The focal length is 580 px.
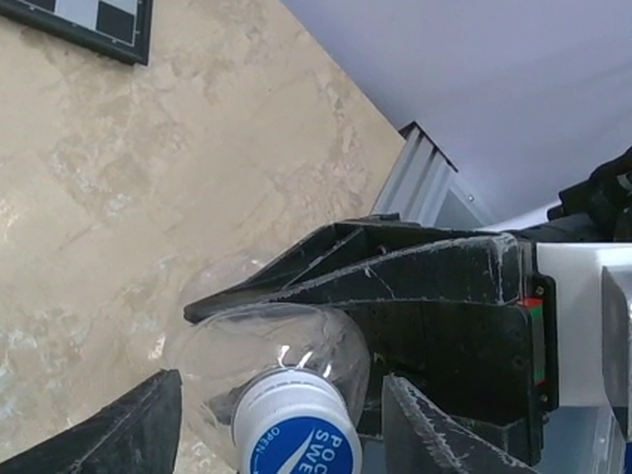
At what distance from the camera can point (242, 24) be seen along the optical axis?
2.254 ft

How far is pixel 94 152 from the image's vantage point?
0.519 metres

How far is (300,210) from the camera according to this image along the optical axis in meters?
0.648

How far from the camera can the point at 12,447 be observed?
1.318 feet

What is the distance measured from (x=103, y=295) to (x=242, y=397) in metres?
0.367

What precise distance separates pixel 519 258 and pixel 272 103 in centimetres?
52.1

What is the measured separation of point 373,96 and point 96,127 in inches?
15.80

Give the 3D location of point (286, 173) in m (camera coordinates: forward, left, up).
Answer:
(0.654, 0.032, 0.069)

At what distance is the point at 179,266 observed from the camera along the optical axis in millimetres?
533

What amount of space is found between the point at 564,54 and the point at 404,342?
551 mm

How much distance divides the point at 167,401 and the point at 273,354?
0.057 metres

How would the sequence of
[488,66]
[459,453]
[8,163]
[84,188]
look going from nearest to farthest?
[459,453] < [8,163] < [84,188] < [488,66]

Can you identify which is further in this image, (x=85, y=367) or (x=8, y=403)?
(x=85, y=367)

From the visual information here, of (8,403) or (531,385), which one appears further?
(8,403)

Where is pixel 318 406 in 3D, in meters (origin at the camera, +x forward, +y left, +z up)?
(0.133, -0.001, -0.040)

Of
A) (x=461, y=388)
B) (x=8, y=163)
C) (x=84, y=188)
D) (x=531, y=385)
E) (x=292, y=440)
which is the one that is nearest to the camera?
(x=292, y=440)

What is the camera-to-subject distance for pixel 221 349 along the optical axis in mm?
188

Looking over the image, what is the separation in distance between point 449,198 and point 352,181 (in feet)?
0.586

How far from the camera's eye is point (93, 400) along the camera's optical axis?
44.6 centimetres

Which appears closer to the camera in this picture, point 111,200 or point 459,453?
point 459,453

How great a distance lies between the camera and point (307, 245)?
25.3 cm

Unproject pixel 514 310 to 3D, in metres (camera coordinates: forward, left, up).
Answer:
(0.191, -0.066, -0.025)

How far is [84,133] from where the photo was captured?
0.519 m
